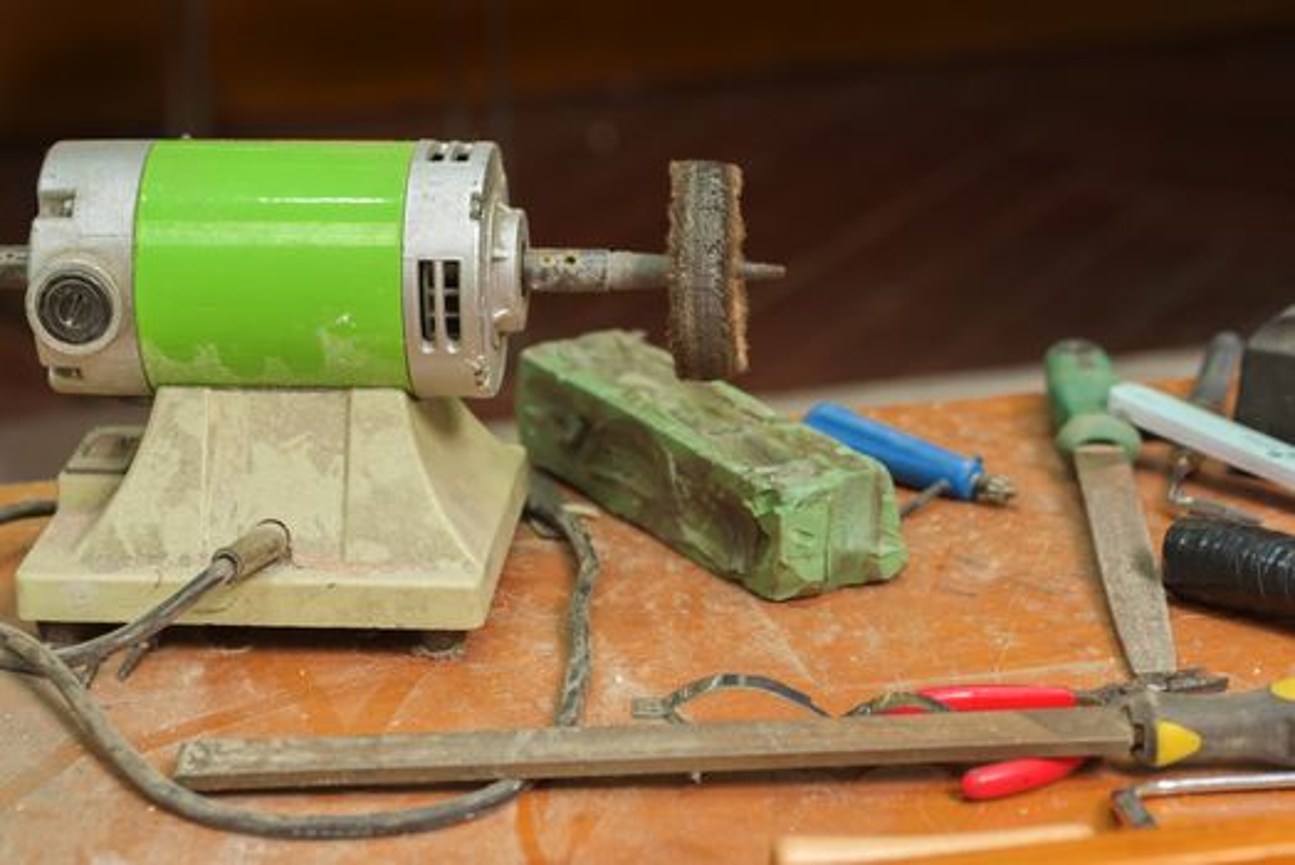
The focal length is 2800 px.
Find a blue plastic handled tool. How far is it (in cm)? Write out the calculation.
Location: (910, 455)
Edges: (809, 413), (1009, 497)
Span in pixels = sqrt((1009 - 809)**2 + (497 - 413)**2) = 217 px
Actual span ~ 6.6 cm
Depth = focal length * actual span / span in pixels = 2800 * 6.6 / 217 = 85.2 cm
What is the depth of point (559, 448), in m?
0.852
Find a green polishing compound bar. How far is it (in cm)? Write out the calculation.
Location: (710, 470)
Edges: (522, 371), (903, 564)
Span in pixels = sqrt((903 - 522)**2 + (564 - 371)**2) = 427 px
Actual span ~ 12.2 cm
Depth = focal length * actual span / span in pixels = 2800 * 12.2 / 427 = 80.0 cm
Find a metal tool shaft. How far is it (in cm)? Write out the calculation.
Location: (651, 752)
Edges: (176, 767), (1133, 730)
Span in pixels = sqrt((1133 - 176)**2 + (767 - 730)**2) = 958 px
Actual span ~ 23.5 cm
Depth = focal length * actual span / span in pixels = 2800 * 23.5 / 958 = 68.7 cm
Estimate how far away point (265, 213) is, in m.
0.738
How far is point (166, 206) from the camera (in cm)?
73.9
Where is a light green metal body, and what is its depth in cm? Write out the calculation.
Location: (273, 263)
Edges: (137, 265), (399, 260)
Span in pixels = sqrt((399 - 137)**2 + (265 - 260)**2) = 262 px
Actual span ~ 6.9 cm
Depth = focal length * actual span / span in pixels = 2800 * 6.9 / 262 = 73.7 cm
